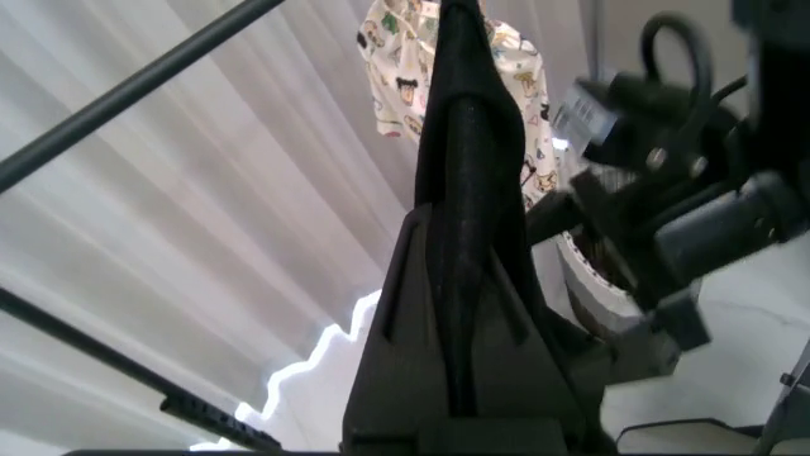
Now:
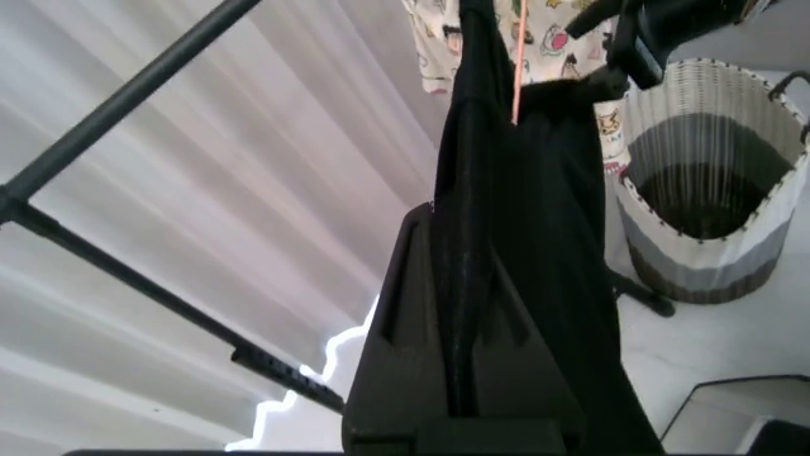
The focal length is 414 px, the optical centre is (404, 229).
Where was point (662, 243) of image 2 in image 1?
[595, 291]
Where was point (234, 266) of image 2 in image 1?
[172, 298]
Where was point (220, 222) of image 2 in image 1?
[160, 252]
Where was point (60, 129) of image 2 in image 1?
out of view
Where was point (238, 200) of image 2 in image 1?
[181, 230]
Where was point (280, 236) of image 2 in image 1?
[224, 267]
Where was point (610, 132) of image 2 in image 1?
[547, 190]
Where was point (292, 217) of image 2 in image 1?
[238, 248]
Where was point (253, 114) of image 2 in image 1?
[202, 143]
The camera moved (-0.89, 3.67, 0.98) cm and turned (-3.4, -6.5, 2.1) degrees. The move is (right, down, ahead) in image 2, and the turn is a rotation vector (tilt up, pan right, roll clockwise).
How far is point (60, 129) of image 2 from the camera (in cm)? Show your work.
Same point in image 1: out of view, so can't triangulate
Depth ≈ 90.9 cm
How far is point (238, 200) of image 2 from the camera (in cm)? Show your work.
Same point in image 1: (181, 230)
Lens distortion: small
Without the rotation = (181, 230) rotated by (3.4, 6.5, -2.1) degrees = (238, 213)
Disparity in y = 213 − 200 = 13 px
Pixels from centre = 213 − 229 = -16 px
Depth = (focal length × move down − pixels from centre × move ahead) ÷ disparity = (414 × 3.67 − (-16) × 0.98) ÷ 13 = (1519.38 − (-15.68)) ÷ 13 = 1535.06 ÷ 13 = 118.1 cm
